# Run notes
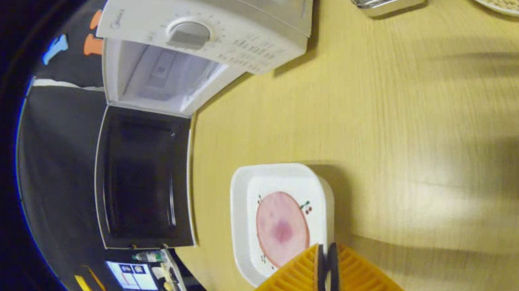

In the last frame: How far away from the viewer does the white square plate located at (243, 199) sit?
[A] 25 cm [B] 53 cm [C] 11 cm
[A] 25 cm

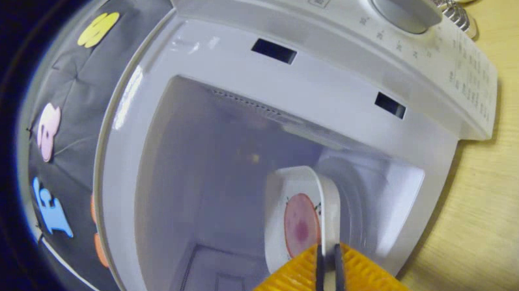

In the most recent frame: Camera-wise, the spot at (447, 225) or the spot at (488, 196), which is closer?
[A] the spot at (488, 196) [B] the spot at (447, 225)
[A] the spot at (488, 196)

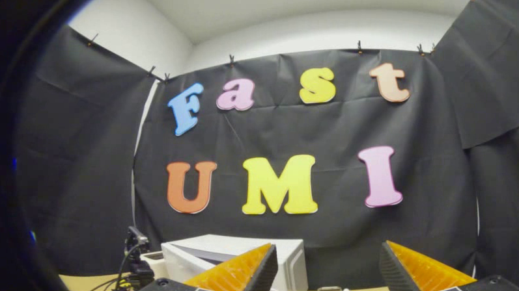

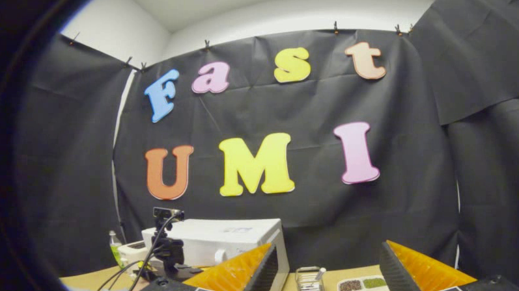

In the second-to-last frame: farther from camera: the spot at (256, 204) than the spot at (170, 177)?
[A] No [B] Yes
[A] No

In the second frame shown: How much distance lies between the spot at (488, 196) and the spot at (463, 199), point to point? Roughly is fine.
2 cm

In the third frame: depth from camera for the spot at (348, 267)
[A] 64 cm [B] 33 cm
[A] 64 cm

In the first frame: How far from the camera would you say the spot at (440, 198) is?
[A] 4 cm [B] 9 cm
[B] 9 cm

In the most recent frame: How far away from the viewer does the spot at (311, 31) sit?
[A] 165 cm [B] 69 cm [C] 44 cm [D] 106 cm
[D] 106 cm

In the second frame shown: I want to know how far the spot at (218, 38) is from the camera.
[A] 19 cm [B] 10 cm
[B] 10 cm

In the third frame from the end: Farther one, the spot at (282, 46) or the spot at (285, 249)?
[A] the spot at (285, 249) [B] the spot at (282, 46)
[A] the spot at (285, 249)

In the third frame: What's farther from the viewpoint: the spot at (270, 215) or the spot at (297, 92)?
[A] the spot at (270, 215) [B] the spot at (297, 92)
[B] the spot at (297, 92)

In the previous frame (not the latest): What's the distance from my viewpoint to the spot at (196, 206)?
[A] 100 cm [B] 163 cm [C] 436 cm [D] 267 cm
[A] 100 cm

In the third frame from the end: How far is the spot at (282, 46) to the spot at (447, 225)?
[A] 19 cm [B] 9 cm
[A] 19 cm

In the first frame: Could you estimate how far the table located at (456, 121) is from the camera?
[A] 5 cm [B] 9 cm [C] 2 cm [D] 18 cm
[B] 9 cm

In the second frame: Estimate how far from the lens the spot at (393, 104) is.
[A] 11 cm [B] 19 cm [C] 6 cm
[A] 11 cm

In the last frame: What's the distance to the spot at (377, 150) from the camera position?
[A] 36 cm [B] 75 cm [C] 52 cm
[B] 75 cm

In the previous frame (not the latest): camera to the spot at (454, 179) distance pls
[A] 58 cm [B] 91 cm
[A] 58 cm

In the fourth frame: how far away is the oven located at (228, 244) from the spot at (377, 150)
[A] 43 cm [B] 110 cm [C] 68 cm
[C] 68 cm

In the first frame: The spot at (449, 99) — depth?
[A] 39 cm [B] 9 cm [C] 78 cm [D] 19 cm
[B] 9 cm

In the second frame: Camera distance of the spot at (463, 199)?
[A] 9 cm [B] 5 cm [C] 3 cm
[A] 9 cm

